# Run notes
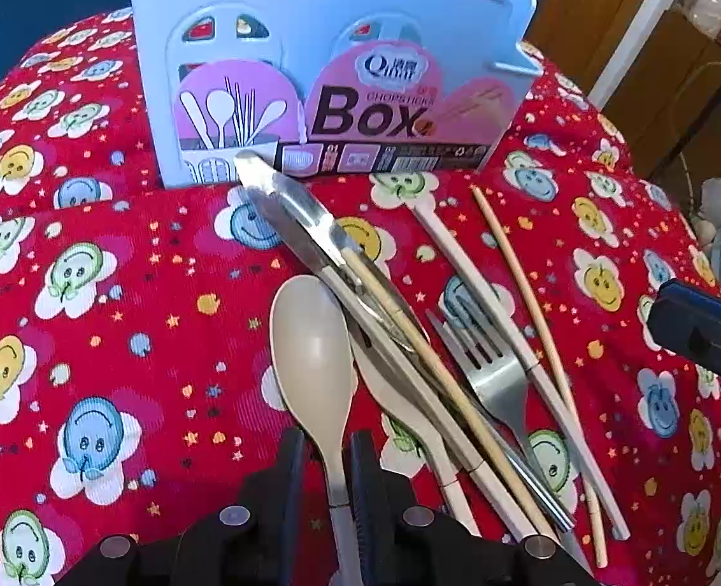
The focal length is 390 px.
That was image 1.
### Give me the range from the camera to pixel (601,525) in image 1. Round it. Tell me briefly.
About 5 inches.

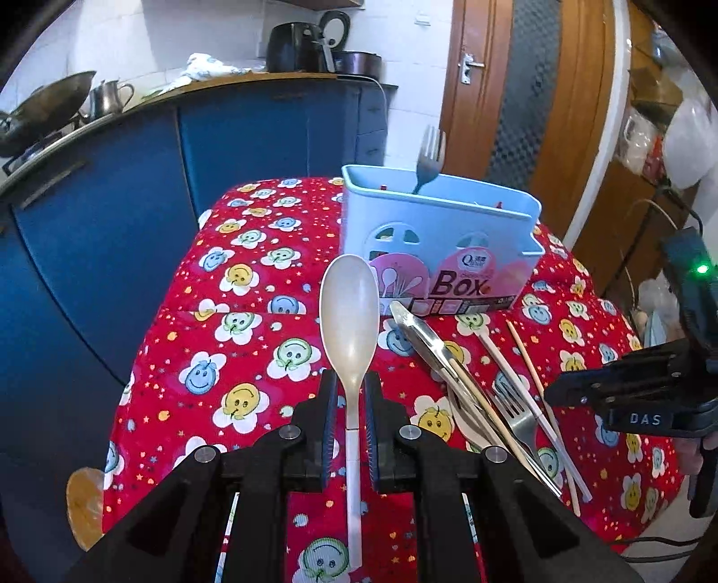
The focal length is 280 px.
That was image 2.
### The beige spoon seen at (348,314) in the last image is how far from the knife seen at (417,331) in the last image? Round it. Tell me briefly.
About 3 inches apart.

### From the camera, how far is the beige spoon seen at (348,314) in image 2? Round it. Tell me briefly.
About 5 inches.

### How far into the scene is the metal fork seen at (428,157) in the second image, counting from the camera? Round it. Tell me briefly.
Maybe 8 inches.

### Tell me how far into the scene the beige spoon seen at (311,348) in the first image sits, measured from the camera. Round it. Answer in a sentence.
The depth is 5 inches.

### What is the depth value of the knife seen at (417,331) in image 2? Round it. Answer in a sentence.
It's 8 inches away.

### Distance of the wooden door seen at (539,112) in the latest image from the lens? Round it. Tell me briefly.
Around 35 inches.

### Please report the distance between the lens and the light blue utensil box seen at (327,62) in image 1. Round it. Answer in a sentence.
The depth is 5 inches.

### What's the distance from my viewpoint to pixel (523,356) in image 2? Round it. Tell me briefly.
Somewhere near 8 inches.

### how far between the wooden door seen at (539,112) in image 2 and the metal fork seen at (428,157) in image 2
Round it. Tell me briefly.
Roughly 54 inches in a straight line.

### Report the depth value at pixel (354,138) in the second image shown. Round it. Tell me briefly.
42 inches, roughly.

